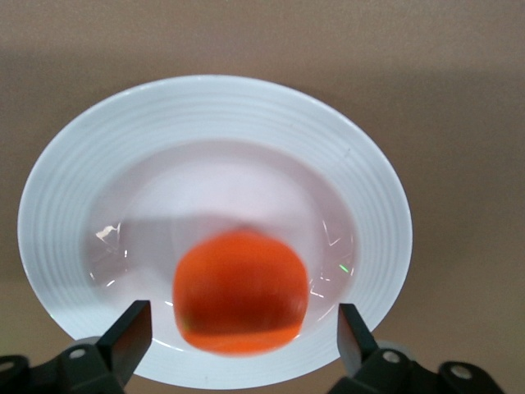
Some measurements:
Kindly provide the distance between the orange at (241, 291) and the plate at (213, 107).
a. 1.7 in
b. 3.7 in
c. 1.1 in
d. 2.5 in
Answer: b
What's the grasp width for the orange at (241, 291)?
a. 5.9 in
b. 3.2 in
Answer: b
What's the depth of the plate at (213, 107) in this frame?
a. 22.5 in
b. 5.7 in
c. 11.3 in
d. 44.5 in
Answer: b
